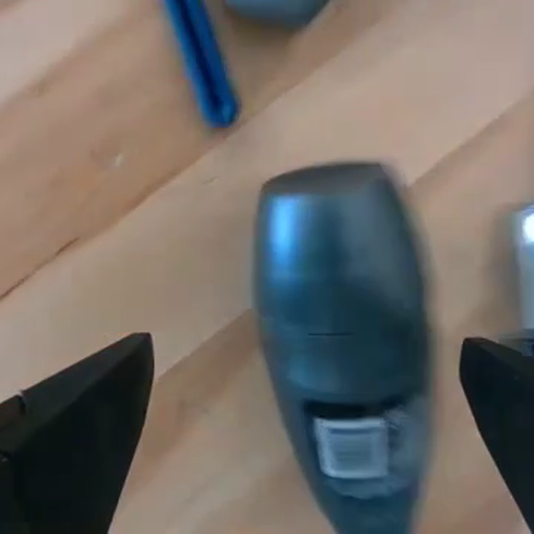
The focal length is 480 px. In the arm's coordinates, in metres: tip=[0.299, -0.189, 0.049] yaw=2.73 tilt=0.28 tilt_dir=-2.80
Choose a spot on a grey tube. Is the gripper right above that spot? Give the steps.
Grey tube: at (343, 334)
Spot straight below the gripper: (295, 339)
Offset right in the picture ≈ 0.012 m
Offset up in the picture ≈ 0.001 m
Picture right, in the arm's axes = (cos(yaw), sin(yaw)) = (cos(2.73), sin(2.73)) = (-0.916, 0.400)
Picture up, in the arm's axes = (-sin(yaw), cos(yaw)) = (-0.400, -0.916)
Move = offset right × picture right + offset up × picture up = 0.012 × (-0.916, 0.400) + 0.001 × (-0.400, -0.916) = (-0.011, 0.004) m
Goal = tip + move = (0.299, -0.189) + (-0.011, 0.004) = (0.288, -0.185) m
Length of the move = √((-0.011)² + 0.004²) = 0.012 m
Lined up (within 0.02 m)? 0.012 < 0.02, so yes
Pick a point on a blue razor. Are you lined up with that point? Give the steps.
Blue razor: at (199, 63)
Spot straight below the gripper: (295, 339)
Offset right in the picture ≈ -0.020 m
Offset up in the picture ≈ 0.072 m
Picture right, in the arm's axes = (cos(yaw), sin(yaw)) = (cos(2.73), sin(2.73)) = (-0.916, 0.400)
Picture up, in the arm's axes = (-sin(yaw), cos(yaw)) = (-0.400, -0.916)
Move = offset right × picture right + offset up × picture up = -0.020 × (-0.916, 0.400) + 0.072 × (-0.400, -0.916) = (-0.010, -0.074) m
Goal = tip + move = (0.299, -0.189) + (-0.010, -0.074) = (0.289, -0.263) m
Length of the move = √((-0.010)² + (-0.074)²) = 0.075 m
Lined up (within 0.02 m)? 0.075 ≥ 0.02, so no
